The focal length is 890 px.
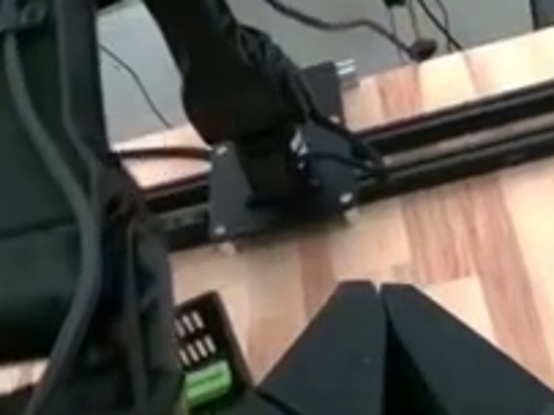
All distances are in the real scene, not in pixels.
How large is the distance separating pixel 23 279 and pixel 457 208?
45.9 centimetres

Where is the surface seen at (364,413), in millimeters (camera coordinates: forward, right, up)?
(72, 7, -17)

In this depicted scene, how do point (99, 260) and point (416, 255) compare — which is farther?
point (416, 255)

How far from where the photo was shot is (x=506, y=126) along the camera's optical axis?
74.2 centimetres

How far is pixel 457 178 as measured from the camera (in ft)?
2.376

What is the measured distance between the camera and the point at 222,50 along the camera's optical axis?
24.07 inches

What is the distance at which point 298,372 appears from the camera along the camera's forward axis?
80mm

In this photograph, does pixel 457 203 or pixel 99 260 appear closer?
pixel 99 260

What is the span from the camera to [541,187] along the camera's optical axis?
69.1 centimetres

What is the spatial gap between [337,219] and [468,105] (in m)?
0.155

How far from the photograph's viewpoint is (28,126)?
320 millimetres

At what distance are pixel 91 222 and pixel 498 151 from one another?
0.481 metres

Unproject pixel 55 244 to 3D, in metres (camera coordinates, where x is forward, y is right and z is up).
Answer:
(0.306, -0.075, -0.012)

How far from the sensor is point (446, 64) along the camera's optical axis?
2.759ft

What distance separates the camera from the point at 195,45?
602 millimetres

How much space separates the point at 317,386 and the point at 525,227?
2.024ft

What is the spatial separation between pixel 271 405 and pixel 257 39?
1.923 feet

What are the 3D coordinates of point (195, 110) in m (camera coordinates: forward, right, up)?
(0.663, -0.061, 0.073)

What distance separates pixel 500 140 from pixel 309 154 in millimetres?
158

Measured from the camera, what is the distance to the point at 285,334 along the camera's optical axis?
2.168 ft
